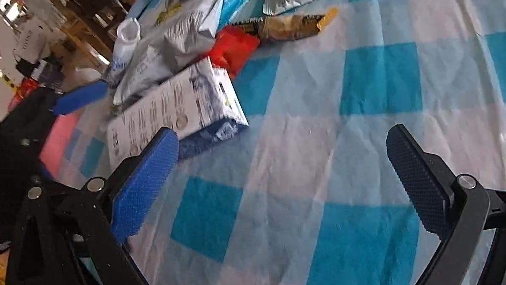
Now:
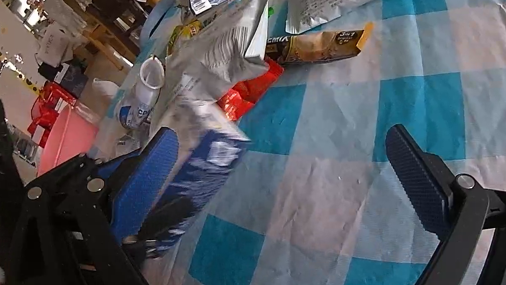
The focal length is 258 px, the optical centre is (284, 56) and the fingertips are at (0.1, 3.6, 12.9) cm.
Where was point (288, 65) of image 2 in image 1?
[262, 42]
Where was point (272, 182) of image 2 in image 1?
[250, 140]
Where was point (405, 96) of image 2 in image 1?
[367, 62]
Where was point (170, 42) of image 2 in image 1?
[155, 25]
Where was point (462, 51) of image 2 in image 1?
[418, 26]
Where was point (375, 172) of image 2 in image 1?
[341, 123]
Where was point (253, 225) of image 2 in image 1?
[232, 181]
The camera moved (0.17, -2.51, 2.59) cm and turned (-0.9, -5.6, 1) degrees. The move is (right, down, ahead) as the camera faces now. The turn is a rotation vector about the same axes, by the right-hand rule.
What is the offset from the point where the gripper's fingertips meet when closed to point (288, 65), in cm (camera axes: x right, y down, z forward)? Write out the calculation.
Same point in image 1: (262, 42)
Lens distortion: small
Without the rotation = (262, 42) rotated by (0.9, 5.6, -1) degrees = (287, 38)
Disparity in y = 38 − 65 = -27 px
Pixels from centre = 38 − 56 = -18 px
Depth = (focal length × move down − pixels from centre × move ahead) / disparity = (258 × (-2.51) − (-18) × 2.59) / (-27) = (-647.58 − (-46.62)) / (-27) = -600.96 / (-27) = 22.3 cm
Right of the camera = (x − centre x) × depth / focal length = (288 − 284) × 22.3 / 258 = 0.3 cm
Down from the camera = (y − centre y) × depth / focal length = (65 − 56) × 22.3 / 258 = 0.8 cm
Offset = (right, down, depth) − fingertips = (0.3, 0.8, 22.3) − (0.1, 3.6, 12.9) = (0.2, -2.8, 9.4) cm
If I closed now, would that point be between the fingertips? no
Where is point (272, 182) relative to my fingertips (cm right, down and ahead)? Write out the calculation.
Same point in image 1: (250, 140)
Lens distortion: too large to triangulate
Depth by eye ≈ 15.7 cm
Right of the camera ≈ -0.8 cm
Down from the camera ≈ 8.4 cm
Offset = (right, down, depth) − fingertips = (-0.8, 8.4, 15.7) − (0.1, 3.6, 12.9) = (-0.9, 4.8, 2.8) cm
If I closed now, would that point be between the fingertips? no
